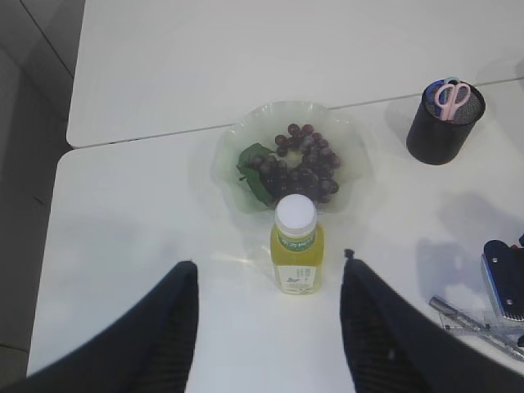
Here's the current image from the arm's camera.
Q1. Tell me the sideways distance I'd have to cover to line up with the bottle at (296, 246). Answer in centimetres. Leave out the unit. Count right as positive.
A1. +3.1

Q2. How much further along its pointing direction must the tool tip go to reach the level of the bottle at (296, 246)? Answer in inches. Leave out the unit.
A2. 10.4

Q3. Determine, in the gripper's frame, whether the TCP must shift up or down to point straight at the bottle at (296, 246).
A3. down

